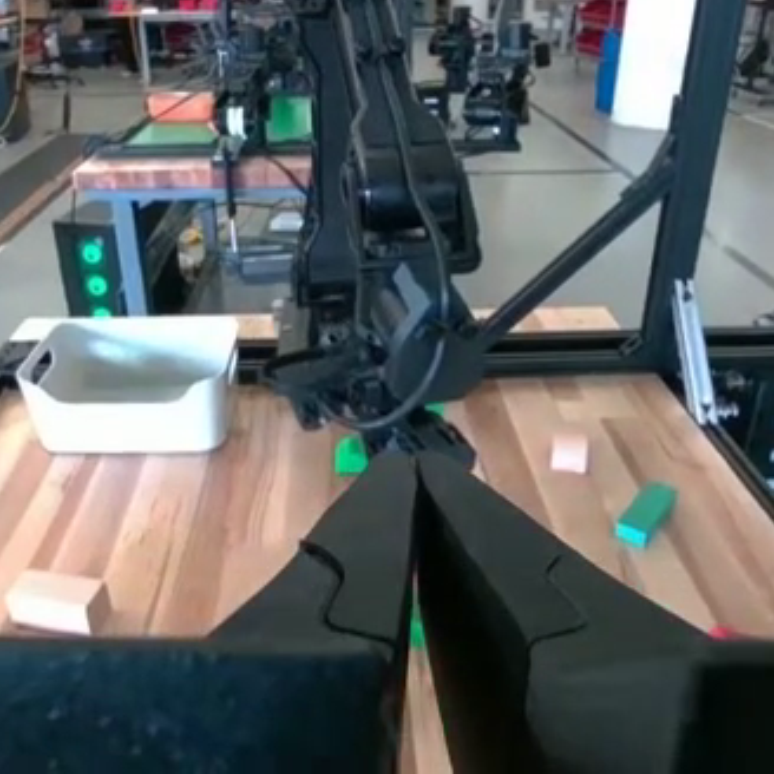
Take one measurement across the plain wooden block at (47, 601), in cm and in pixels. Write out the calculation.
Physical span ≈ 7.2 cm
Edge pixels: (6, 595), (108, 610)
Apparent span = √((108 − 6)² + (610 − 595)²) = 103 px
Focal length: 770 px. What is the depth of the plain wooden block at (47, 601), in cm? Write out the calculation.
Distance = focal length × physical span / apparent span = 770 × 7.2 / 103 = 53.8 cm
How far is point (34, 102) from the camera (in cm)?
551.4
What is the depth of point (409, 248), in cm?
48.5
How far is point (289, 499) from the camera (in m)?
0.663
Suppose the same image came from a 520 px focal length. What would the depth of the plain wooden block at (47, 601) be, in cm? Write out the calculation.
Distance = focal length × physical span / apparent span = 520 × 7.2 / 103 = 36.3 cm
